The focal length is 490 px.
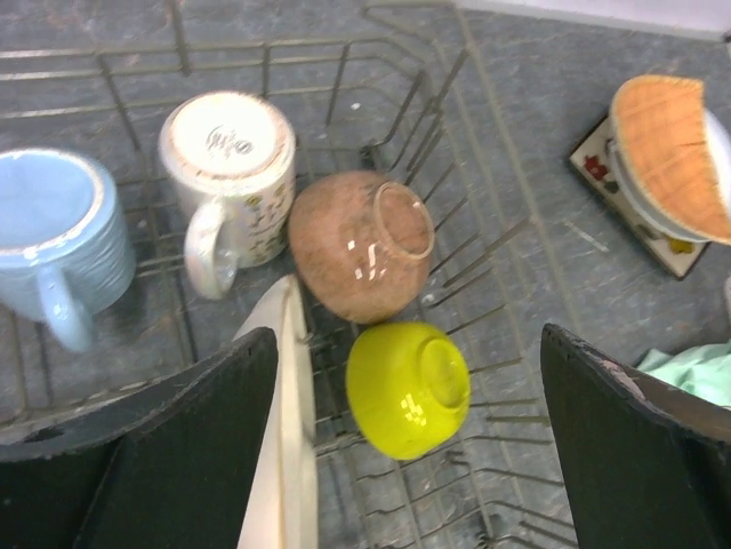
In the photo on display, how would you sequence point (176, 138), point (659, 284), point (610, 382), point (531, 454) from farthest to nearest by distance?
point (659, 284), point (531, 454), point (176, 138), point (610, 382)

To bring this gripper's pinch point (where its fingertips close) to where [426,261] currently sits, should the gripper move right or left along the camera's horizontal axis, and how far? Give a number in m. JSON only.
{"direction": "right", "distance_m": 0.037}

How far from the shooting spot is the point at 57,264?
0.323m

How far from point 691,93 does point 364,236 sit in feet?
1.691

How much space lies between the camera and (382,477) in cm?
45.2

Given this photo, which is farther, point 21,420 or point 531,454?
point 531,454

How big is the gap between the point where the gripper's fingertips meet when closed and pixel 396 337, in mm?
230

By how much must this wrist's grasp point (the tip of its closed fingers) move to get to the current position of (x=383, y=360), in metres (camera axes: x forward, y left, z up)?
(0.217, -0.001, -0.045)

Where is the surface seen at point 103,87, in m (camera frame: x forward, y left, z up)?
(0.492, 0.247, 0.177)

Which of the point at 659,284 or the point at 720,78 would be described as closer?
the point at 659,284

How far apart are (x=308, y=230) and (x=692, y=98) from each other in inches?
21.42

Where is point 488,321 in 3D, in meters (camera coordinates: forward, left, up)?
(0.517, -0.131, -0.051)

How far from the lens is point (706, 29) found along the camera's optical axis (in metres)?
0.730

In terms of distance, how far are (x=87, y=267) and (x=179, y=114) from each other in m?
0.117

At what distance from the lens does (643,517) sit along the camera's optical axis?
0.079 metres

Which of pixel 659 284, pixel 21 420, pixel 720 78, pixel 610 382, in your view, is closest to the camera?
pixel 610 382

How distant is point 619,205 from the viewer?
22.62 inches

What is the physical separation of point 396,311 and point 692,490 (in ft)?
1.100

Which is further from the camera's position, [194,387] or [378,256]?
[378,256]

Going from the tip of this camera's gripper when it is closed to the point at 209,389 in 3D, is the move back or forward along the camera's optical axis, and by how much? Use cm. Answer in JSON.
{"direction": "back", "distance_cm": 4.7}

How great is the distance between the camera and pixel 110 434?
0.254ft

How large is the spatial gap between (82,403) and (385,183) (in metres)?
0.300

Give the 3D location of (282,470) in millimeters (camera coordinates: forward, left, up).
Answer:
(216, 35, -84)

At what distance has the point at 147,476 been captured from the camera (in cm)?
7.9

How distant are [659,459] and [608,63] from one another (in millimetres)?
728

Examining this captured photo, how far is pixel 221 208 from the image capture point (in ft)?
1.108

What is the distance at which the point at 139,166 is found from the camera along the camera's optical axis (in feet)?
1.551
